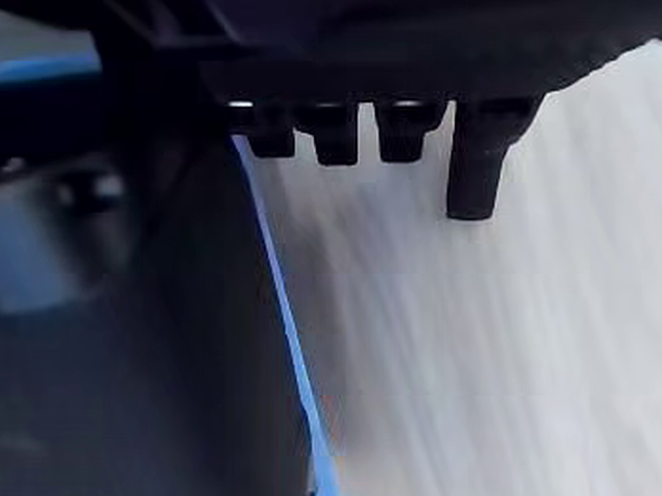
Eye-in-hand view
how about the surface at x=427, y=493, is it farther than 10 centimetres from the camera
Yes
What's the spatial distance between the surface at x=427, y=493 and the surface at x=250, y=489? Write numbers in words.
Twenty-one centimetres
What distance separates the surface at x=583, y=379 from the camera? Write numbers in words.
Eighteen centimetres
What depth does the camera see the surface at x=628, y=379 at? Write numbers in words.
Seventeen centimetres
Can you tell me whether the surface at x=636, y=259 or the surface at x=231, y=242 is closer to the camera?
The surface at x=231, y=242
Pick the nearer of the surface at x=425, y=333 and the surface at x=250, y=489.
The surface at x=250, y=489
